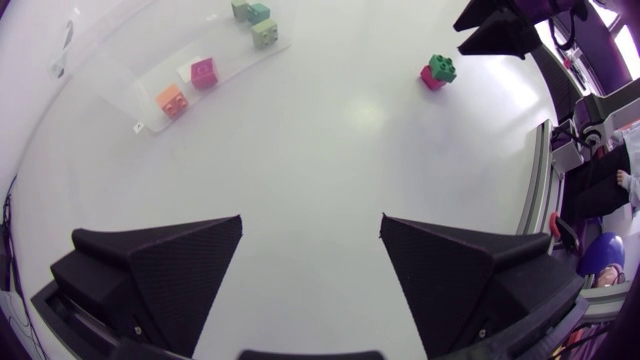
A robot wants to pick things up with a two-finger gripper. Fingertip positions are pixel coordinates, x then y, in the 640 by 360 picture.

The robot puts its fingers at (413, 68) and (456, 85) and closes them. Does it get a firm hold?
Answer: Yes

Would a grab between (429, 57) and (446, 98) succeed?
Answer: Yes

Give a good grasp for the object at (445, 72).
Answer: [[418, 62], [453, 91]]

